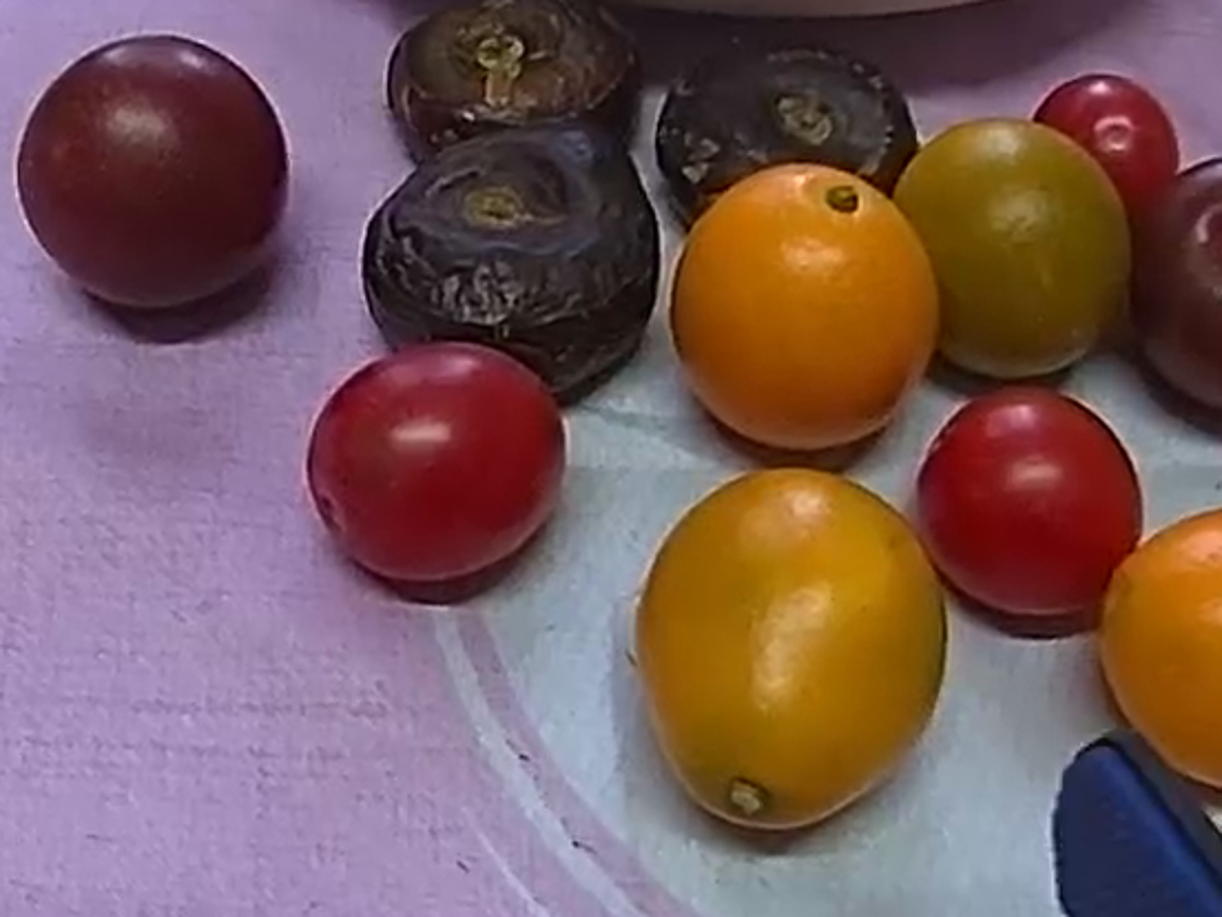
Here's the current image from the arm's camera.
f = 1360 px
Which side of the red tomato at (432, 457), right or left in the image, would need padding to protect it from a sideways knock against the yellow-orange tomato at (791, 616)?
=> right
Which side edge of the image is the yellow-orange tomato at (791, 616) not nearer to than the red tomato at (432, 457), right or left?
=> left
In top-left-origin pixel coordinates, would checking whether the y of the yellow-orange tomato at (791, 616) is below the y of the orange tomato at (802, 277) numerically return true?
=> no
